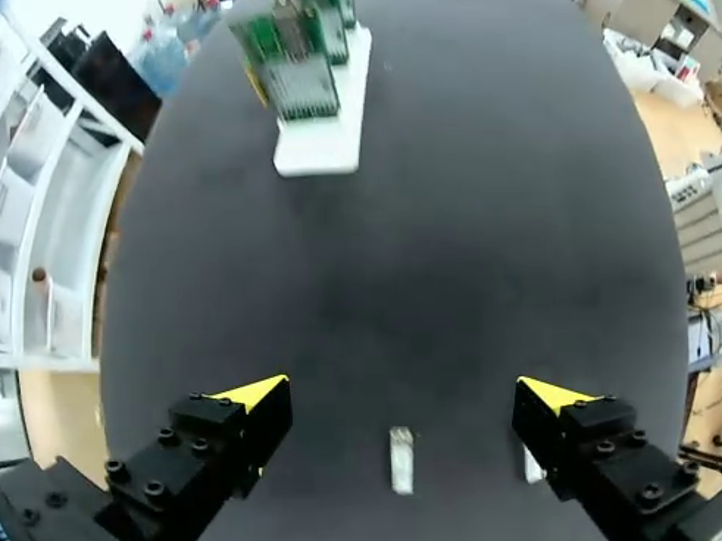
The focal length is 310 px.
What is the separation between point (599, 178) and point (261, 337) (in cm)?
36.1

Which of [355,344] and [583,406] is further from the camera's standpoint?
[355,344]

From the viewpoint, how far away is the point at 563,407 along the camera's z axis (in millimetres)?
67

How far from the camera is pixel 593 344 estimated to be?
20.4 centimetres

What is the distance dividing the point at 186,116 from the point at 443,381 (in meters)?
0.431

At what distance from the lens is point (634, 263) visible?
0.700 feet

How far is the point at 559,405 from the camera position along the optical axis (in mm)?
72

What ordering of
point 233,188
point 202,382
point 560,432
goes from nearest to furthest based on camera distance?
1. point 560,432
2. point 202,382
3. point 233,188

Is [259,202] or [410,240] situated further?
[259,202]

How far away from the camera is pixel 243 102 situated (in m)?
0.318

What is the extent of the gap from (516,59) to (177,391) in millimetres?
537

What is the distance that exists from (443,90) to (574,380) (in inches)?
12.39

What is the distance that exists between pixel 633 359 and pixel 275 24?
396mm

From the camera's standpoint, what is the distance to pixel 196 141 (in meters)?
0.313

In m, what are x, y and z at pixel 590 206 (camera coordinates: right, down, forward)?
(0.219, -0.063, 0.234)

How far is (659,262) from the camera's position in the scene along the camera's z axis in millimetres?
208

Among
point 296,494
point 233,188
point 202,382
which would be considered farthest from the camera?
point 233,188

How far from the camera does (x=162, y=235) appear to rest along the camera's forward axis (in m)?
0.285

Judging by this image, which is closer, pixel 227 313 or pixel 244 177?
pixel 227 313

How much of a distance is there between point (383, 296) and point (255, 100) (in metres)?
0.277

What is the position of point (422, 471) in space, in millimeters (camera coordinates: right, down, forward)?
(44, 159, 204)

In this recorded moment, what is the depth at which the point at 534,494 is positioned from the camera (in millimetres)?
180

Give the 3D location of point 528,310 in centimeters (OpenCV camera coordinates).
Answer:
(13.4, 3.3, 22.2)
